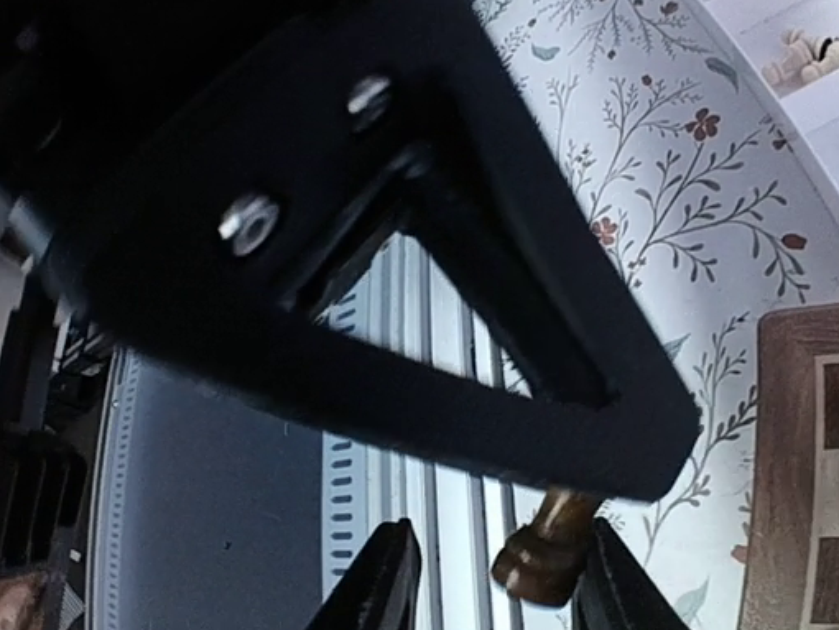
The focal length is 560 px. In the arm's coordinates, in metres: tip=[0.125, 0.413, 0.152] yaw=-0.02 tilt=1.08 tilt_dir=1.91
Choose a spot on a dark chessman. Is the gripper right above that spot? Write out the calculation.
Dark chessman: pixel (543, 548)
Spot straight below the gripper: (686, 533)
Offset right in the image ~ 0.017 m, after correcting for the viewing angle (in raw pixels, the point is left of the landing spot)
Offset up in the image ~ -0.002 m
Image right, in the arm's axes = (cos(yaw), sin(yaw)) = (cos(-0.02), sin(-0.02)) = (1.000, -0.020)
Image up, in the arm's axes = (-sin(yaw), cos(yaw)) = (0.020, 1.000)
Move = offset right * image right + offset up * image up = 0.017 * (1.000, -0.020) + (-0.002) * (0.020, 1.000) = (0.017, -0.002) m
Target = tip + move = (0.125, 0.413) + (0.017, -0.002) = (0.142, 0.411) m
Distance to move = sqrt(0.017**2 + (-0.002)**2) = 0.017 m
Lined up (within 0.02 m)? 0.017 < 0.02, so yes
